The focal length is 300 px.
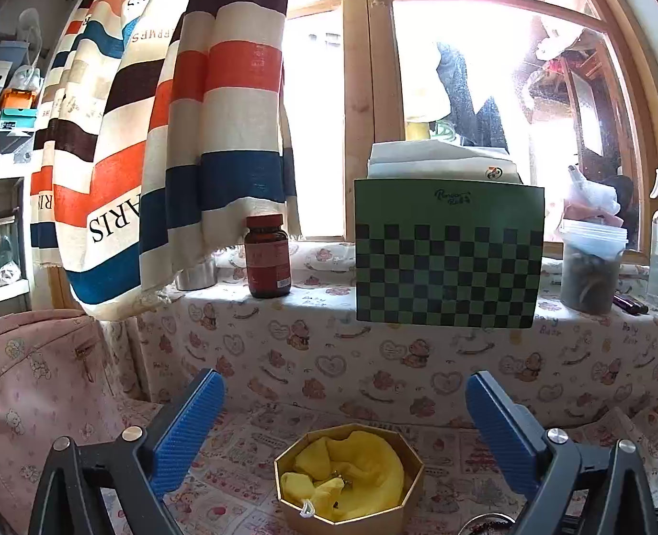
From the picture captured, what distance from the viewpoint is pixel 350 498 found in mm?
195

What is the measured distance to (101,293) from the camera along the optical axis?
1.213ft

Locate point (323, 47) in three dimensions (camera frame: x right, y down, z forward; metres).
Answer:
(-0.022, -0.539, 0.573)

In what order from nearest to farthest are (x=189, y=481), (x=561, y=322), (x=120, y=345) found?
(x=189, y=481) < (x=561, y=322) < (x=120, y=345)

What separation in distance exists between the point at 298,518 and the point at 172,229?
29.8 centimetres

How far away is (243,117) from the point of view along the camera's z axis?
0.289m

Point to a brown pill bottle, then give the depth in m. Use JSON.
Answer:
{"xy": [267, 254], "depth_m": 0.351}

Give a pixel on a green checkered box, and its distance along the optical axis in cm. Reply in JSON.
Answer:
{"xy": [449, 254], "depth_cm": 23.9}

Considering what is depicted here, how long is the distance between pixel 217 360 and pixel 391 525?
1.015 feet

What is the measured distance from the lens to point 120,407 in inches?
12.50

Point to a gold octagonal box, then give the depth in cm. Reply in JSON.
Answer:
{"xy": [349, 517], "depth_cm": 15.6}

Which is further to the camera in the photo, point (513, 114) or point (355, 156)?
point (513, 114)

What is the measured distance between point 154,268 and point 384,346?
273mm

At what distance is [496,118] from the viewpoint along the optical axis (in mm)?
637

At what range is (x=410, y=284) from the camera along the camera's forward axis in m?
0.256

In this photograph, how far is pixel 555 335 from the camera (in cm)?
23.9

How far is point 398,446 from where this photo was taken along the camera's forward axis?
0.229 meters

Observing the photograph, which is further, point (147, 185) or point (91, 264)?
point (91, 264)

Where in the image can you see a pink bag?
[24, 398]

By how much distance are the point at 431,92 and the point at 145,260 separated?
65.6cm

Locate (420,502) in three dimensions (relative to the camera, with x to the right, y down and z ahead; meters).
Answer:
(0.079, 0.207, 0.189)

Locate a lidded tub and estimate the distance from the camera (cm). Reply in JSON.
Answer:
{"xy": [589, 268], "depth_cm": 23.8}
